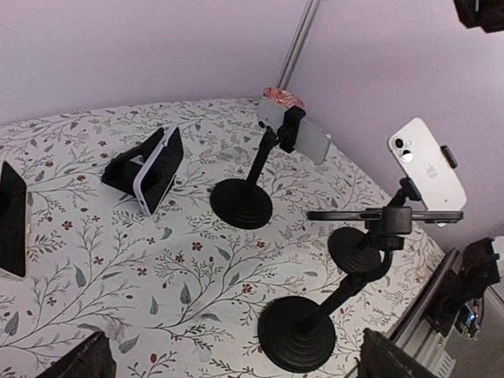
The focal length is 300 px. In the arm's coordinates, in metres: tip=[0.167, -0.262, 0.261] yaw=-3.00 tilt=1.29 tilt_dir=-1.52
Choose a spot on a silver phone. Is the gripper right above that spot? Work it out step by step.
Silver phone: at (312, 145)
Going straight down, the gripper lands: below the image
Error right in the image ≈ 0.168 m
Error up in the image ≈ 0.383 m
Image right, in the arm's axes = (cos(yaw), sin(yaw)) = (cos(-3.00), sin(-3.00)) = (-0.990, -0.141)
Image up, in the arm's axes = (-sin(yaw), cos(yaw)) = (0.141, -0.990)
Move = error right · image right + error up · image up = 0.168 · (-0.990, -0.141) + 0.383 · (0.141, -0.990) = (-0.112, -0.403) m
Goal = tip + move = (0.167, -0.262) + (-0.112, -0.403) = (0.055, -0.665) m
Distance to move = √((-0.112)² + (-0.403)²) = 0.418 m
Lined up (within 0.02 m)? 0.418 ≥ 0.02, so no
